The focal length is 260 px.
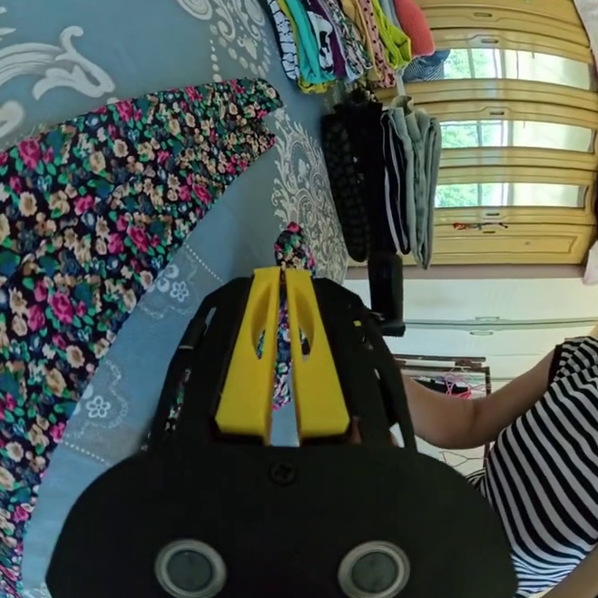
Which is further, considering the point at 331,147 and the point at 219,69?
the point at 331,147

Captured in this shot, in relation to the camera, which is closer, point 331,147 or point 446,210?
point 331,147

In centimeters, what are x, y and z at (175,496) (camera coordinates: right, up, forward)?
(-2.6, -4.4, 4.3)

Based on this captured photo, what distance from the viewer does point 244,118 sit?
28.6 centimetres

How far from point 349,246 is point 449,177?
1.284 m

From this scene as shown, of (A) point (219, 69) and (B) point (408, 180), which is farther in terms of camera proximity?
(B) point (408, 180)

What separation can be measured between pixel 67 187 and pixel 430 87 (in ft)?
5.710

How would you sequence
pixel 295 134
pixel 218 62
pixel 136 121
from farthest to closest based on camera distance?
1. pixel 295 134
2. pixel 218 62
3. pixel 136 121

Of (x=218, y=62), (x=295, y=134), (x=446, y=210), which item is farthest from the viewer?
(x=446, y=210)

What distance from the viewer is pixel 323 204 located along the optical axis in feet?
2.081

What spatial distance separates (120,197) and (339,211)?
0.657 m

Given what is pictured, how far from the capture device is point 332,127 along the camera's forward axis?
1.889 ft

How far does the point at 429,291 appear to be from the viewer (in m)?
2.342

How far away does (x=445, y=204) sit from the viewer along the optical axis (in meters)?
1.704

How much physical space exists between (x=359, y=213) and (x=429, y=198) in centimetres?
20.8

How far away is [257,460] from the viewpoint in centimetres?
5.1

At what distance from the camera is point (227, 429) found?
2.51 inches

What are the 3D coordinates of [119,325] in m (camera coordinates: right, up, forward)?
(-0.148, -0.024, 0.179)

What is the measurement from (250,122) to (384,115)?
0.406 m

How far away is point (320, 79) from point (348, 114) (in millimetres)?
165

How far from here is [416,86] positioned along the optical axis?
3.543 feet

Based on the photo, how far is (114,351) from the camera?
0.607 feet

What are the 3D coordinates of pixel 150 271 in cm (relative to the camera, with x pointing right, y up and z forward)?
(-13.4, 2.3, 20.5)
